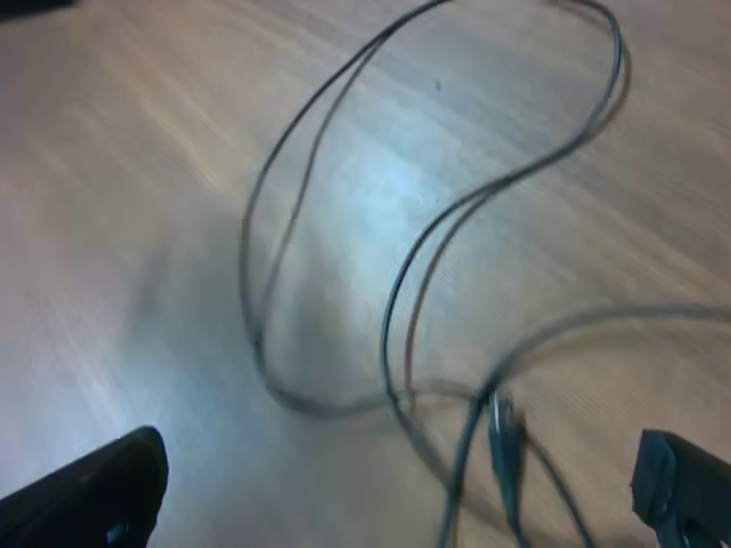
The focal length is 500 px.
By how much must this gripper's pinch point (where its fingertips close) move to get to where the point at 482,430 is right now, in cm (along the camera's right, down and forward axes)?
(4.9, 4.2, 14.4)

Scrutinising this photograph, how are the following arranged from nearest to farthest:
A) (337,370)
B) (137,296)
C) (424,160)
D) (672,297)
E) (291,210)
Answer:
1. (672,297)
2. (337,370)
3. (424,160)
4. (291,210)
5. (137,296)

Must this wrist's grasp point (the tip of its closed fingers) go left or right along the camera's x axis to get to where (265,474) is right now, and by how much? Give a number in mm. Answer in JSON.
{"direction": "left", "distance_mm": 61}

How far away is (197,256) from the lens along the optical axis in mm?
339

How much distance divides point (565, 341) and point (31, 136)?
1.533ft

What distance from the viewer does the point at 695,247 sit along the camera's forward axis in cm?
22.8

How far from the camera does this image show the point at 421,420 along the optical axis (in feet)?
0.823

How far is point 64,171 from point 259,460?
29.7cm

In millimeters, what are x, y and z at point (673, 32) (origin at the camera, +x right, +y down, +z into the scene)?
(177, -138, 266)

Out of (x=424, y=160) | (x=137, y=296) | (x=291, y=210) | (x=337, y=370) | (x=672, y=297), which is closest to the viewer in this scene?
(x=672, y=297)

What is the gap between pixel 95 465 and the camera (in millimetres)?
78

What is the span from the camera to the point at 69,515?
71 mm

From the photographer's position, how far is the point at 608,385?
0.733 feet

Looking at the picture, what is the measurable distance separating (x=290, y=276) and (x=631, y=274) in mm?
192

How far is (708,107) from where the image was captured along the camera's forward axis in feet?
0.805

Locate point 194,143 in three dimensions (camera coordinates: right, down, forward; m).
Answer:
(-0.125, -0.096, 0.374)

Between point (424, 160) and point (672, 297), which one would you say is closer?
point (672, 297)

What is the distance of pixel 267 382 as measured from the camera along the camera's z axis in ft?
0.950

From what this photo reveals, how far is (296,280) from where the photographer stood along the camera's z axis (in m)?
0.304

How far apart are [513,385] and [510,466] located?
38 mm

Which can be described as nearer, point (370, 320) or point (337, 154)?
point (370, 320)

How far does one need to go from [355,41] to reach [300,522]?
0.308m

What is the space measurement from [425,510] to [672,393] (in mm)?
128

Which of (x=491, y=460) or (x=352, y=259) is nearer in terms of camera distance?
(x=491, y=460)

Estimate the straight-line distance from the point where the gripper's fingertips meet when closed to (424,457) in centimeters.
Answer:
16.2

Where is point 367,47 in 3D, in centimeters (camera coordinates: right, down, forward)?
(0.2, -15.8, 34.4)

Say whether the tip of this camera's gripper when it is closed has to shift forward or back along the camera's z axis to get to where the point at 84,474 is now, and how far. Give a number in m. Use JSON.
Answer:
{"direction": "back", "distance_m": 0.019}
